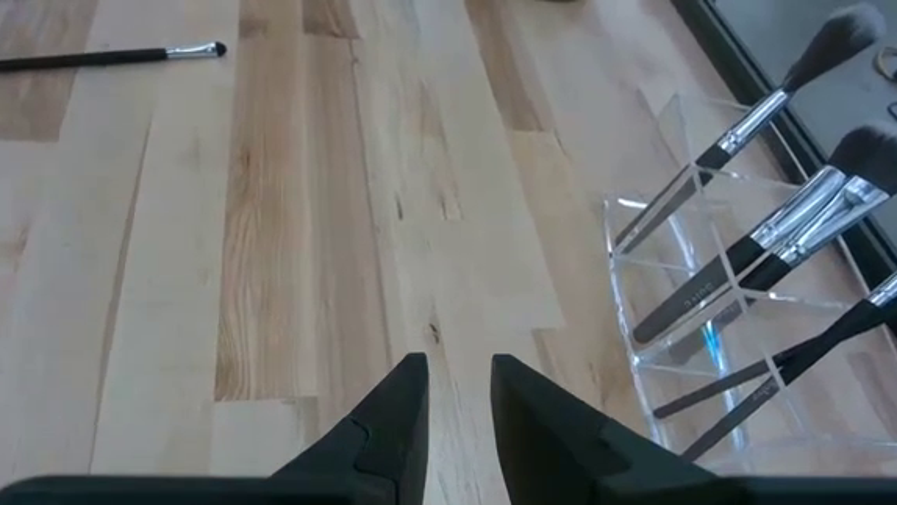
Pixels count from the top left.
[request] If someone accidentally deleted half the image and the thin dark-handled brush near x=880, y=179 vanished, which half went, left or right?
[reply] Right
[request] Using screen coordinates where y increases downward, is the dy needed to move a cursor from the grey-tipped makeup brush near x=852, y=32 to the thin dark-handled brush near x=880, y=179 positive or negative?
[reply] Positive
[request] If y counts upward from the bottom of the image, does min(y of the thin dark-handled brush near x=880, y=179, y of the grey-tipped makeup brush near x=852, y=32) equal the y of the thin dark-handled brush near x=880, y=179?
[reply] Yes
